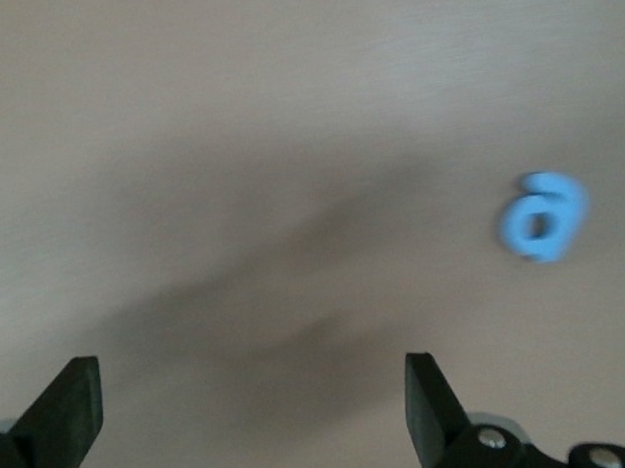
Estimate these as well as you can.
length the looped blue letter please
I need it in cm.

3.6

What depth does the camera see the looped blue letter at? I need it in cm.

20.3

